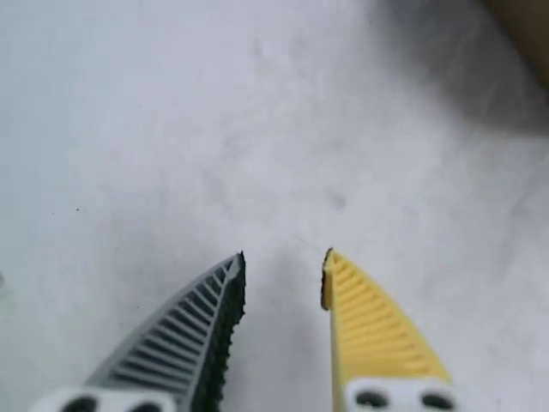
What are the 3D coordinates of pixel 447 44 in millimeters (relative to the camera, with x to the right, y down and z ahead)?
(80, -76, 182)

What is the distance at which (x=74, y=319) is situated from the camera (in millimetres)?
228

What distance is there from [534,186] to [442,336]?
0.07m

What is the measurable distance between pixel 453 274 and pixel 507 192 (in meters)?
0.04

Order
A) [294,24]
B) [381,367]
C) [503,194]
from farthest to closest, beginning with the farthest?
[294,24] > [503,194] > [381,367]

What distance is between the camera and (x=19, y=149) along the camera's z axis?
0.909 ft

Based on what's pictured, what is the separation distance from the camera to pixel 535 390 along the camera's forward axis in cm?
14.2

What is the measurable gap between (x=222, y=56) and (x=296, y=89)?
55mm

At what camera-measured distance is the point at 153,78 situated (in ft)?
0.81

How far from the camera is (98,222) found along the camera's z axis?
239mm

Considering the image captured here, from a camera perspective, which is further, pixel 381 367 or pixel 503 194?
pixel 503 194

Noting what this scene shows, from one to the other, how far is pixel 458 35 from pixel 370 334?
153 mm

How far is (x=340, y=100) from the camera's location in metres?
0.20

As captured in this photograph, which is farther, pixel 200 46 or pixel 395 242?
pixel 200 46

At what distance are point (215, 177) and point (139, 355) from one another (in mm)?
136

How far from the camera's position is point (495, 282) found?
0.15 m

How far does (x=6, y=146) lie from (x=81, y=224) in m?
0.10

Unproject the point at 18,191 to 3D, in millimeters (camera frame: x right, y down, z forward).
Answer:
(-177, -11, 268)

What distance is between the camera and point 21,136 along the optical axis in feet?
0.92

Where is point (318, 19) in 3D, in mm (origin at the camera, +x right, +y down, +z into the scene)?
(23, -101, 210)

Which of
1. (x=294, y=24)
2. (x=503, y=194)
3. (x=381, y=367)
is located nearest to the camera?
(x=381, y=367)

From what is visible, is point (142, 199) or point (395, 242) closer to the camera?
point (395, 242)

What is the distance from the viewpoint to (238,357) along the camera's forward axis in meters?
0.19
